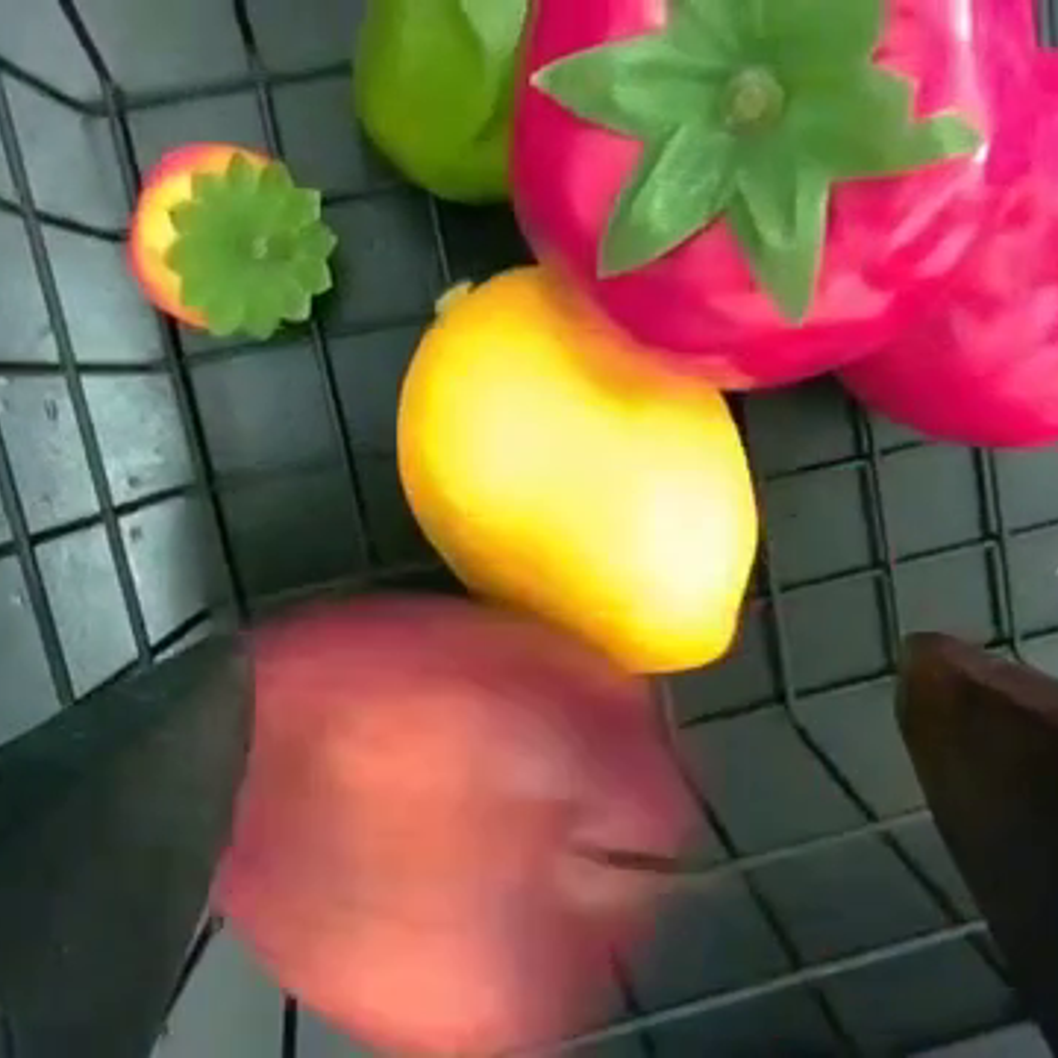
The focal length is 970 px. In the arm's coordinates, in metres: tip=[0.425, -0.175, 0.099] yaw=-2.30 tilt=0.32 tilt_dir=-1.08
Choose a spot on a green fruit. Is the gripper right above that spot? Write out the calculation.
Green fruit: at (439, 45)
Where the gripper would land: (541, 621)
Gap right in the image ≈ -0.017 m
Gap up in the image ≈ 0.091 m
Image right, in the arm's axes = (cos(yaw), sin(yaw)) = (cos(-2.30), sin(-2.30)) = (-0.666, -0.746)
Image up, in the arm's axes = (-sin(yaw), cos(yaw)) = (0.746, -0.666)
Move = gap right × image right + gap up × image up = -0.017 × (-0.666, -0.746) + 0.091 × (0.746, -0.666) = (0.079, -0.048) m
Goal = tip + move = (0.425, -0.175) + (0.079, -0.048) = (0.504, -0.223) m
Length of the move = √(0.079² + (-0.048)²) = 0.092 m
Lined up (within 0.02 m)? 0.092 ≥ 0.02, so no
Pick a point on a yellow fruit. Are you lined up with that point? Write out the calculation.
Yellow fruit: at (568, 451)
Where the gripper would land: (541, 621)
Gap right in the image ≈ 0.004 m
Gap up in the image ≈ 0.027 m
Image right, in the arm's axes = (cos(yaw), sin(yaw)) = (cos(-2.30), sin(-2.30)) = (-0.666, -0.746)
Image up, in the arm's axes = (-sin(yaw), cos(yaw)) = (0.746, -0.666)
Move = gap right × image right + gap up × image up = 0.004 × (-0.666, -0.746) + 0.027 × (0.746, -0.666) = (0.017, -0.021) m
Goal = tip + move = (0.425, -0.175) + (0.017, -0.021) = (0.442, -0.196) m
Length of the move = √(0.017² + (-0.021)²) = 0.027 m
Lined up (within 0.02 m)? 0.027 ≥ 0.02, so no
